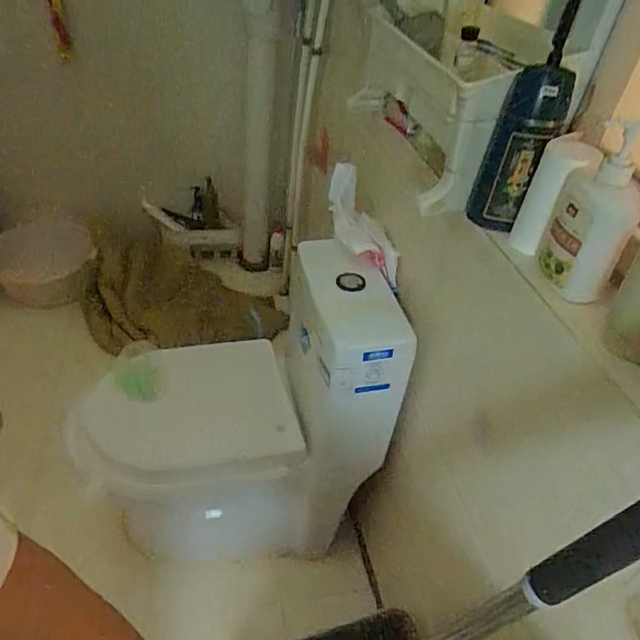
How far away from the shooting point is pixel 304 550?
4.241ft

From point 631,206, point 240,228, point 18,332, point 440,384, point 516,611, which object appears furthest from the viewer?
point 240,228

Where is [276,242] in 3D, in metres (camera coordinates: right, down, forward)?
(-0.164, -0.289, 1.953)

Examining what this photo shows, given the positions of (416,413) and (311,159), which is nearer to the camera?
(416,413)

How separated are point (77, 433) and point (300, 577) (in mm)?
638

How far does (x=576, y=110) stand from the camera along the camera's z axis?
0.716 meters

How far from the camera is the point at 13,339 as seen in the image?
1175 millimetres

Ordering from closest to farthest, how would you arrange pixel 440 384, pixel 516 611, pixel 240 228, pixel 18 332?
pixel 516 611, pixel 440 384, pixel 18 332, pixel 240 228

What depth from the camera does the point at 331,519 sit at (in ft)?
3.896

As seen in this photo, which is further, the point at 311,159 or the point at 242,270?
the point at 242,270

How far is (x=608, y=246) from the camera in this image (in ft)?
1.904

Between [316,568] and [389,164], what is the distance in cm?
94.5

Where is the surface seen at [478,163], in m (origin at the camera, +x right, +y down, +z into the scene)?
(0.217, -0.215, 0.734)

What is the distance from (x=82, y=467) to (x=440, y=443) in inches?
27.66

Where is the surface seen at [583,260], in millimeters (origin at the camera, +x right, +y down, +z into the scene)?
(289, -66, 594)

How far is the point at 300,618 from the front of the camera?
1218mm

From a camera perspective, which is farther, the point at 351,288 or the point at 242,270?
the point at 242,270

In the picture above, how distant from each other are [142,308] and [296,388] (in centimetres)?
100.1

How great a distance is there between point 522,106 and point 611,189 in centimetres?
15.9

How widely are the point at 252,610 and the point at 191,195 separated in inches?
52.32

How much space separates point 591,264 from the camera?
59.8 centimetres

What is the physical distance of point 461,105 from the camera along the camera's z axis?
0.688 metres

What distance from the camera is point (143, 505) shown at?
104.0 centimetres
